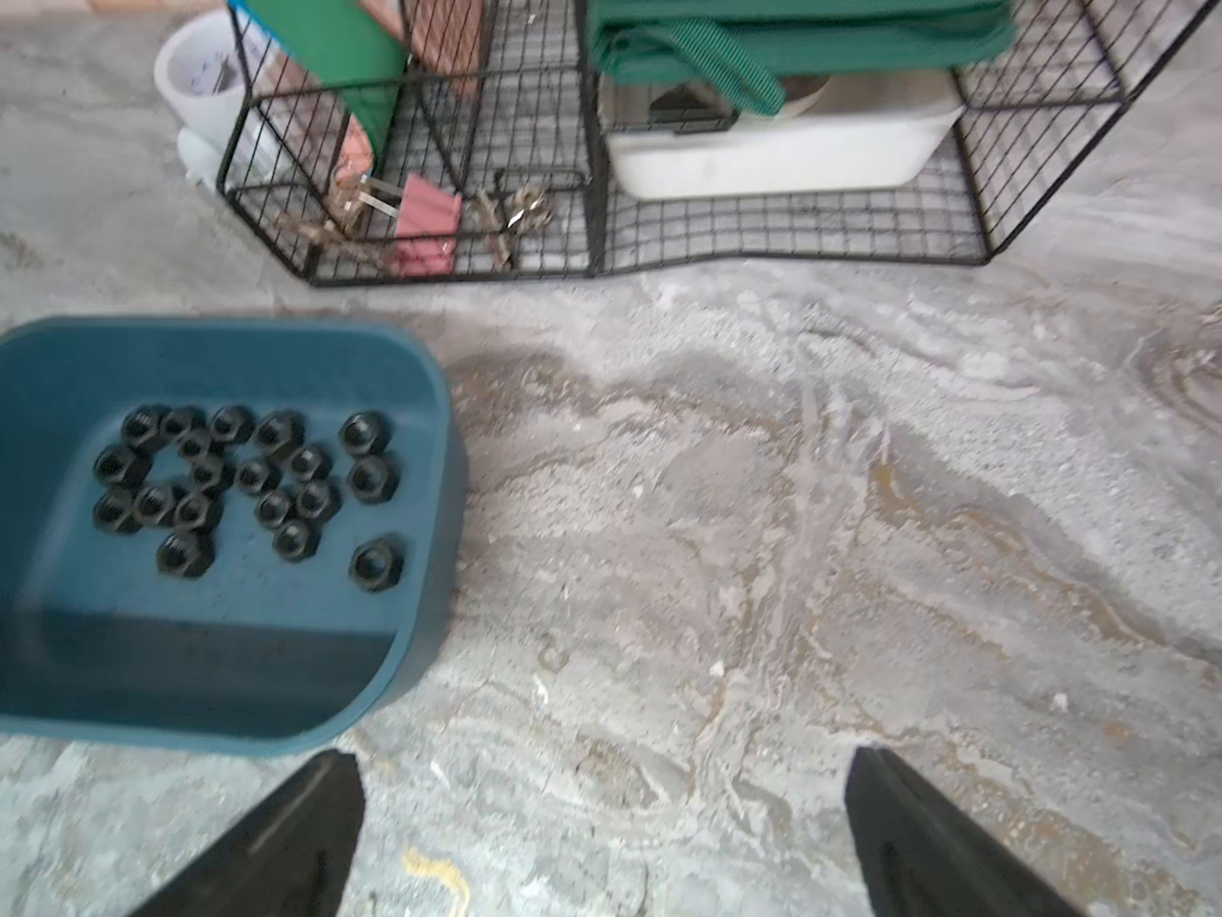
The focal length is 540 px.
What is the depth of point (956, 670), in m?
0.238
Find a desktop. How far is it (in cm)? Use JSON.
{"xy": [867, 497], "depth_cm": 26.6}
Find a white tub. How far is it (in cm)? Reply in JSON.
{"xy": [777, 158], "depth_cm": 28.4}
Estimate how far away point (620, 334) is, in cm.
30.8
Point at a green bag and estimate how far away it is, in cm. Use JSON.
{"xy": [785, 33], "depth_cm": 22.1}
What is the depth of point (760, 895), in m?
0.216
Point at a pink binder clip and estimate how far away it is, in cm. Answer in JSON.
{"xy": [424, 224], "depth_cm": 31.8}
